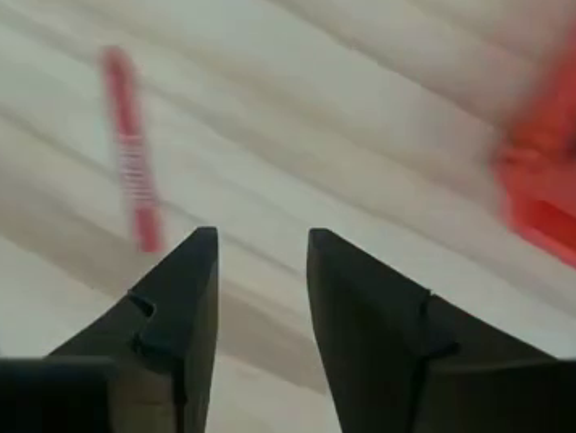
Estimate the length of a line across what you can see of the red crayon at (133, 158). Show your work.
Actual span ~ 8.9 cm
Edge pixels: (113, 47), (151, 252)
Apparent span = sqrt((151 - 113)**2 + (252 - 47)**2) = 208 px
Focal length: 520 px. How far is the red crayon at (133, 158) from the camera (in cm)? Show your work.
Distance from the camera = focal length * actual span / apparent span = 520 * 8.9 / 208 = 22.2 cm
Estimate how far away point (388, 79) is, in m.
0.209
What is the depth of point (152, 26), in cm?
21.4
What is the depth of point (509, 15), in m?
0.201
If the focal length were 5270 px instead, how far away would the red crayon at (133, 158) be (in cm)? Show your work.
Distance from the camera = focal length * actual span / apparent span = 5270 * 8.9 / 208 = 225.5 cm
